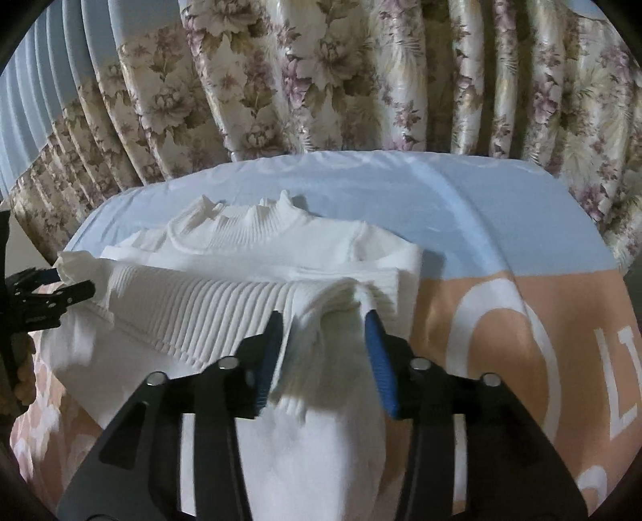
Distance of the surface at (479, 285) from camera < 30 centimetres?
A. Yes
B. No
A
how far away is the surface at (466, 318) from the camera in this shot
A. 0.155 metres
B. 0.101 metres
A
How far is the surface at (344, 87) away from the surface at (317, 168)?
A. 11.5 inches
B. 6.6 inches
A
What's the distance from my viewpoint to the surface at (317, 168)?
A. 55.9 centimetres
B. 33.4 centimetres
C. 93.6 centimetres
B
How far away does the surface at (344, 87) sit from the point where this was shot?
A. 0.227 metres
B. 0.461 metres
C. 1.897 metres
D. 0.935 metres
B
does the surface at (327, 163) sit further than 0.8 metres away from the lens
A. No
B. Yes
A
